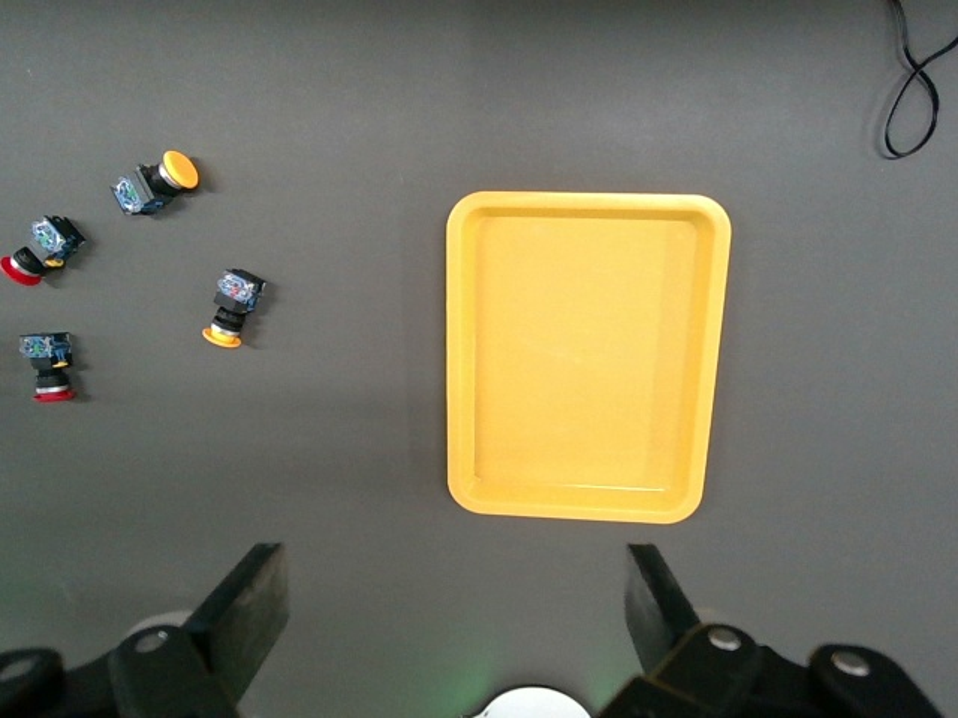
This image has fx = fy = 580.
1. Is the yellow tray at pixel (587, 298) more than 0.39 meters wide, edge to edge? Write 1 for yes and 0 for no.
0
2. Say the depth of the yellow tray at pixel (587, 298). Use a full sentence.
The estimated depth of the yellow tray at pixel (587, 298) from the camera is 58.4 centimeters.
